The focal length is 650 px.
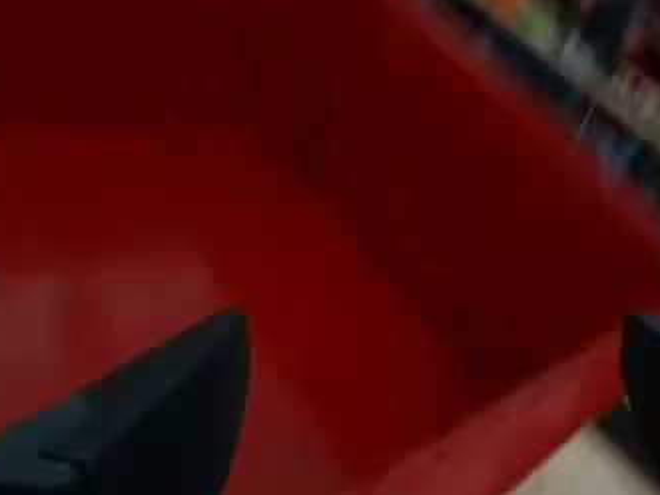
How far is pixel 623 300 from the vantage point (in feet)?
1.01

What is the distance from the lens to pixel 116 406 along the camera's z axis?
7.5cm

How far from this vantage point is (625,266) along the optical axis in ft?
1.01

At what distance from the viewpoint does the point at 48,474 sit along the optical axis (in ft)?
0.20

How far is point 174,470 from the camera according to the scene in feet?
0.26

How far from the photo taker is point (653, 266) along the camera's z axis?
0.974 feet
